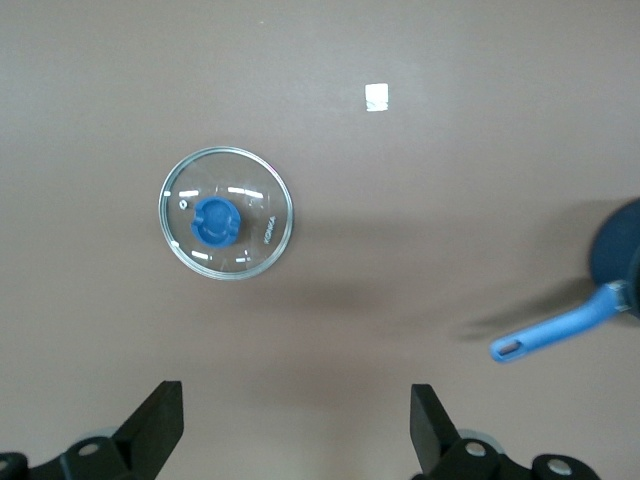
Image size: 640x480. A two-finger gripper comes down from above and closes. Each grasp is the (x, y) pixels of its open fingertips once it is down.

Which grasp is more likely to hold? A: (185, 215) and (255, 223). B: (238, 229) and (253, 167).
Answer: A

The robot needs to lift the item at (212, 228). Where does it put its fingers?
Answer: [[199, 191], [240, 245]]

